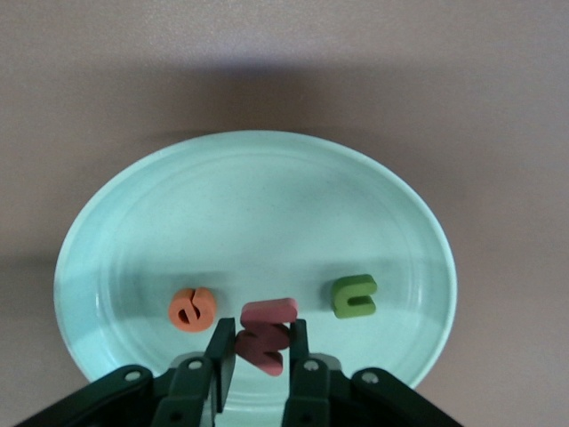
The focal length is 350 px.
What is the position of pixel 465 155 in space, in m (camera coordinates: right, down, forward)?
(0.087, -0.029, 0.167)

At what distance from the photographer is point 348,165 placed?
0.151 meters

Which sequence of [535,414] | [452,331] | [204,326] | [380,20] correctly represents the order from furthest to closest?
[535,414] → [452,331] → [204,326] → [380,20]

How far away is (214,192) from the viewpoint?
0.165 m

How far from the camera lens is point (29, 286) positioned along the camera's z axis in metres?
0.189

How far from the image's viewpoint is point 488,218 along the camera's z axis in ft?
0.594

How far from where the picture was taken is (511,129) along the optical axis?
162 mm

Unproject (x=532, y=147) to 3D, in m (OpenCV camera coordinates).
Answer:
(0.119, -0.033, 0.166)

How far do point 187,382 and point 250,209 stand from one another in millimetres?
84

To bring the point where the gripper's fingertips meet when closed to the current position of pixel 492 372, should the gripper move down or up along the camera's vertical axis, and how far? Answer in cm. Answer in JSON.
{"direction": "down", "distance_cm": 4.5}

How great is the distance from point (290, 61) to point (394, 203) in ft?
0.259

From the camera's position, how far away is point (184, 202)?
0.546 feet

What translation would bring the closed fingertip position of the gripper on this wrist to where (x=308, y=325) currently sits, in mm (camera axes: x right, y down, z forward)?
(24, 4, 36)

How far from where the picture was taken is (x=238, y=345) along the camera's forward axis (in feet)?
0.506

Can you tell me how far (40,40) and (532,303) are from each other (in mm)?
287

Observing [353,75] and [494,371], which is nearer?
[353,75]

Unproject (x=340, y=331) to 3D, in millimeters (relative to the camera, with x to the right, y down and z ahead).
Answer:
(32, 69, 203)

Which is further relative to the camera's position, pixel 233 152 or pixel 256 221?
pixel 256 221

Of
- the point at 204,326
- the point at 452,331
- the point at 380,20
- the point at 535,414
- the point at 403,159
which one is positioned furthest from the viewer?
the point at 535,414

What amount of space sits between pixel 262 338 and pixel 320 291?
0.050 meters

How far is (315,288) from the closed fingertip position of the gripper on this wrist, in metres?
0.042

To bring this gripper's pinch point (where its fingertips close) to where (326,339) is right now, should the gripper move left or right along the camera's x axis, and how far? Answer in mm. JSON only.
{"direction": "right", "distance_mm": 35}

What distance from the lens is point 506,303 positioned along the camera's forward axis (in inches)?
8.04

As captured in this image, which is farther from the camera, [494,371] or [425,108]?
[494,371]

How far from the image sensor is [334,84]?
152 mm

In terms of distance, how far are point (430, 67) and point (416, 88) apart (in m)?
0.010

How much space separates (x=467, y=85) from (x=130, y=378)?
17.7 cm
